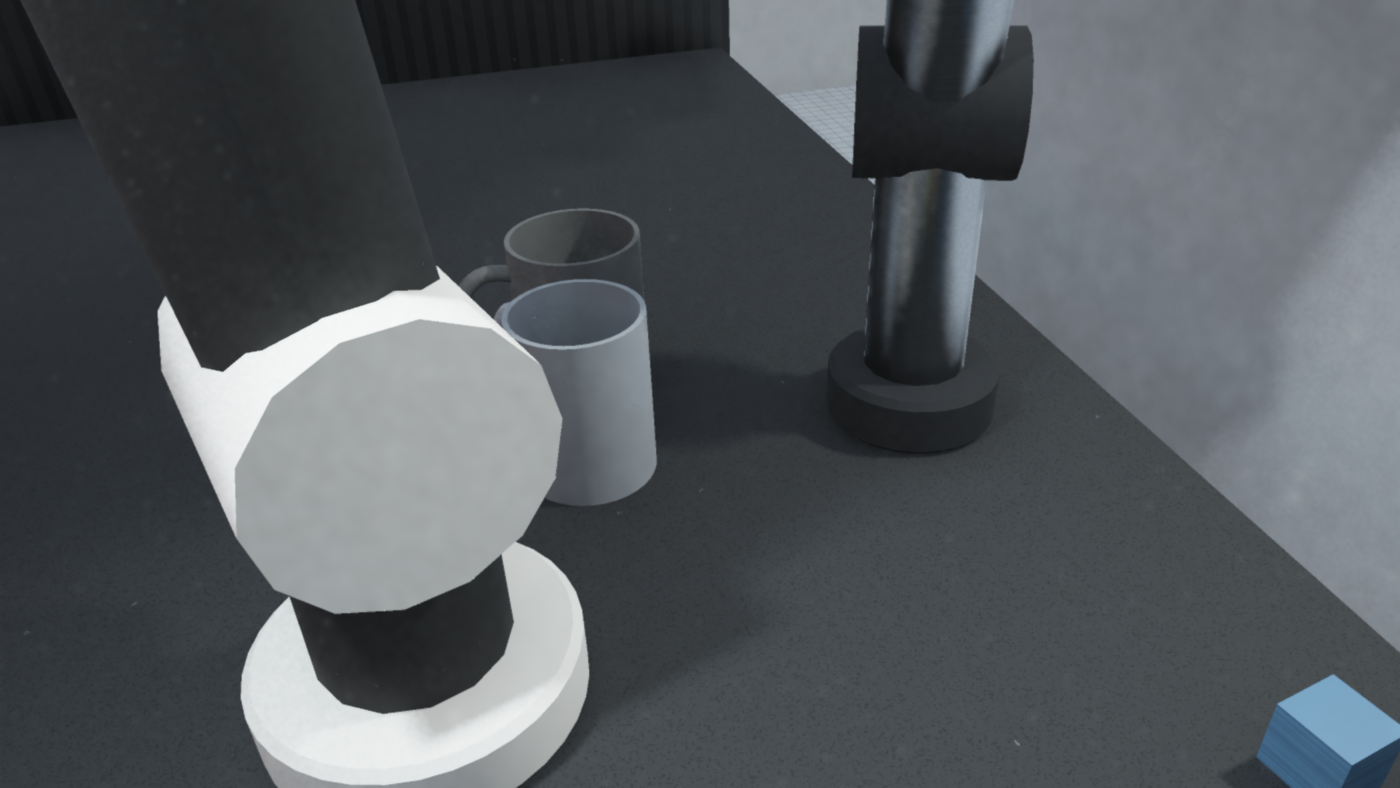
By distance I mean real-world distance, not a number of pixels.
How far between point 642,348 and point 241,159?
27.8 centimetres

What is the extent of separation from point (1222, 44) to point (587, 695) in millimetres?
788

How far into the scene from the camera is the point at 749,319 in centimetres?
73.1

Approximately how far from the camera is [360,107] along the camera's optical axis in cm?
30.1

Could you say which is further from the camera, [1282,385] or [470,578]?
[1282,385]

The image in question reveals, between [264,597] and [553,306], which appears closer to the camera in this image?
[264,597]

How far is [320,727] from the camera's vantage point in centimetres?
40.4

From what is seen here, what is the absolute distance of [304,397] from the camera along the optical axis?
0.302 meters

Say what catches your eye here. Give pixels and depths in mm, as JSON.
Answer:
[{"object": "block", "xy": [1330, 739], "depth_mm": 388}]

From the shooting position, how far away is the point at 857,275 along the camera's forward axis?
0.782 meters

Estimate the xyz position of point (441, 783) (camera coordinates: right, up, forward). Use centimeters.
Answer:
(-9.6, -14.5, 39.2)

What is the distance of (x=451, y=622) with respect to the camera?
0.396 meters

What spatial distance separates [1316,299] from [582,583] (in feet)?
2.188

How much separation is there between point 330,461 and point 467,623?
0.112 metres

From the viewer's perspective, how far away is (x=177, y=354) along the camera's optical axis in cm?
35.8

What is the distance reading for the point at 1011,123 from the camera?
49.5 centimetres

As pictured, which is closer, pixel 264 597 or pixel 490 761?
pixel 490 761

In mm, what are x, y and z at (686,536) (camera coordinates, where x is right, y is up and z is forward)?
(-7, -74, 543)
